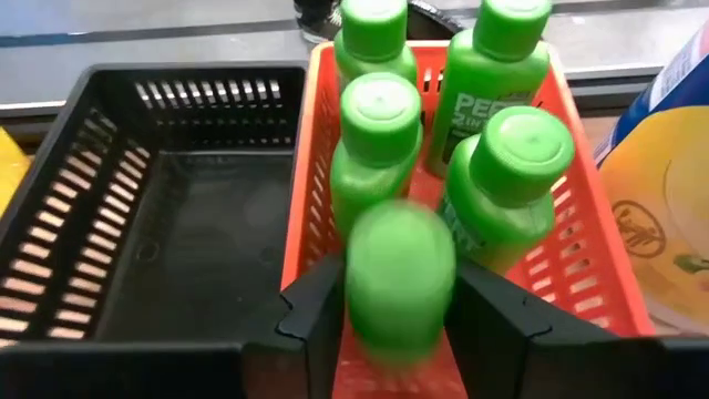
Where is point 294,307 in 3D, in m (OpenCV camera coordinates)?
(-0.013, 0.021, 0.068)

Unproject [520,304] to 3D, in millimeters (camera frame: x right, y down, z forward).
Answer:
(31, 20, 69)

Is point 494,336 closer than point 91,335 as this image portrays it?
Yes

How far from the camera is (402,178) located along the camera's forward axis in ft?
0.354

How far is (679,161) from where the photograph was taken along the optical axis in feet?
0.385

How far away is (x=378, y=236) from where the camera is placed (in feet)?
0.293

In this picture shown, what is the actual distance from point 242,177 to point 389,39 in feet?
0.397

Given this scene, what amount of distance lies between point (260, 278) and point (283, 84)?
0.096 meters

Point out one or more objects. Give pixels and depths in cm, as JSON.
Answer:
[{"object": "blurred green bottle", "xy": [400, 239], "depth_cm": 8.8}, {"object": "orange bin", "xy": [576, 266], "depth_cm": 13.3}]

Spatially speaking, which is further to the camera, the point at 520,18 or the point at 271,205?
the point at 271,205

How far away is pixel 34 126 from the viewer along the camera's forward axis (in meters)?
0.205

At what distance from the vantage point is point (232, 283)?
174 millimetres

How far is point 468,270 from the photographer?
0.286ft

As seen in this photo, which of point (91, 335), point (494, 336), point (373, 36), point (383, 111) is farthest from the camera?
point (91, 335)

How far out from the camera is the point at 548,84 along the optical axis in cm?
16.0

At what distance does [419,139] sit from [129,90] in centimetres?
15.6

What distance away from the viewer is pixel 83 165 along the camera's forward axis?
0.532 feet

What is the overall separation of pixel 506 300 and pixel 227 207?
161 mm
